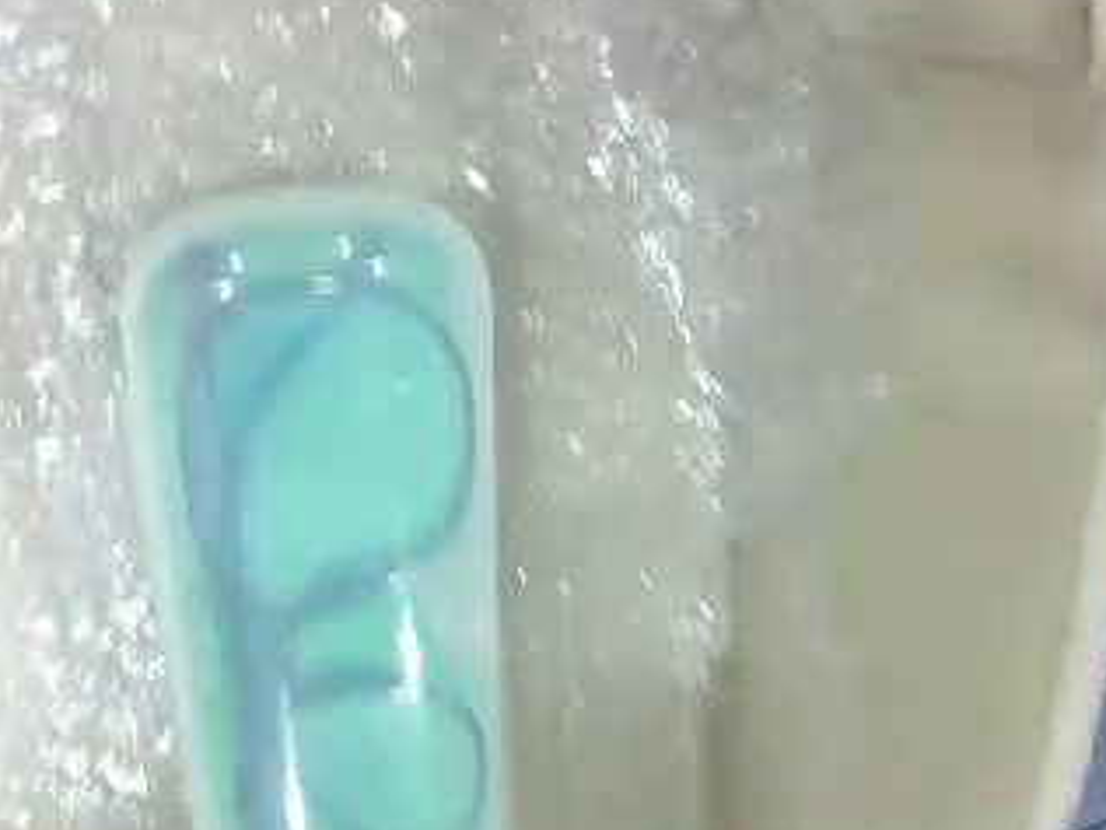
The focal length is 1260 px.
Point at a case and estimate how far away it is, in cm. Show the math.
Position in the image: (323, 593)
Edges: (160, 603), (496, 594)
Size in pixels = sqrt((496 - 160)**2 + (603 - 594)**2) = 336 px
True size ~ 5.9 cm
Distance from the camera = focal length * true size / size in pixels = 1260 * 5.9 / 336 = 22.1 cm
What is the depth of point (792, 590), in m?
0.250
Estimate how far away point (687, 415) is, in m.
0.245
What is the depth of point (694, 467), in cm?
25.2
